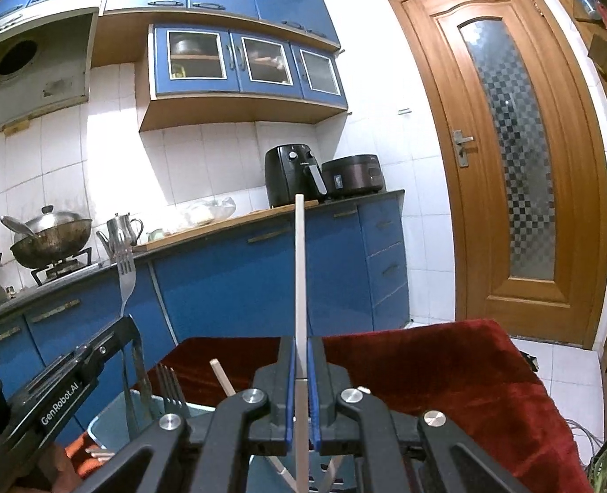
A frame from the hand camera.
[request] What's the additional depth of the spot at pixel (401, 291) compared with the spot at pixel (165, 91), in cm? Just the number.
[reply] 65.2
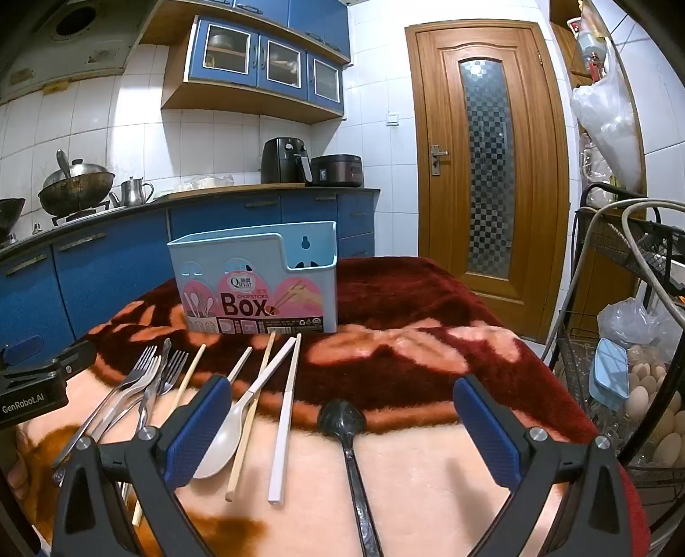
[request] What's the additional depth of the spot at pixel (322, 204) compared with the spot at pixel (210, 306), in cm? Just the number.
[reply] 97.0
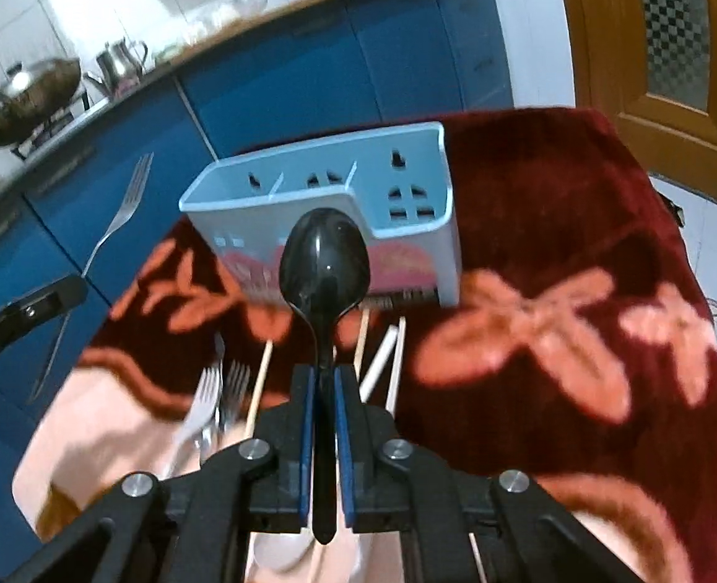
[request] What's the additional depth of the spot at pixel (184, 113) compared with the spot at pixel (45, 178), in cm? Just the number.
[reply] 13.8
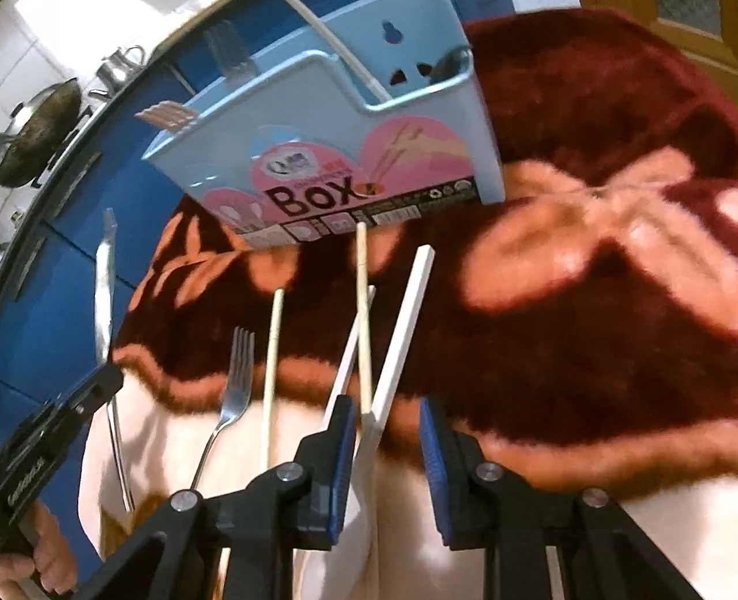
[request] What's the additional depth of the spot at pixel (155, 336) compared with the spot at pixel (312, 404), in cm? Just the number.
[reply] 10.8
